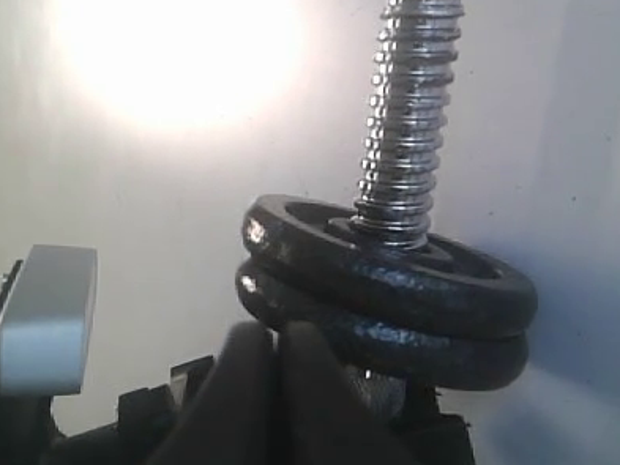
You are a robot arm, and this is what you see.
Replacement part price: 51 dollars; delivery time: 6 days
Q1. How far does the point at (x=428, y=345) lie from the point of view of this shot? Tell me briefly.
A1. Depth: 20 cm.

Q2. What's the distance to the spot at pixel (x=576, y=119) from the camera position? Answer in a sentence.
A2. It's about 24 cm away.

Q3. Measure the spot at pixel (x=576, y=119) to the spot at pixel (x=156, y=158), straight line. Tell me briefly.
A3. Best guess: 32 cm.

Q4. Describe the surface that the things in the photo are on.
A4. They are on a plain, pale surface with a bright glare on it.

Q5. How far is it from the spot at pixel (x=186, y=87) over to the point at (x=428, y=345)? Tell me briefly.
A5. Straight line: 30 cm.

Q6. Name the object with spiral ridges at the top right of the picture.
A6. A threaded dumbbell bar

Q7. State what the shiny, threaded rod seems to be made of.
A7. Shiny silver metal

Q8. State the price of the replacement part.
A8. The replacement part costs 51 dollars.

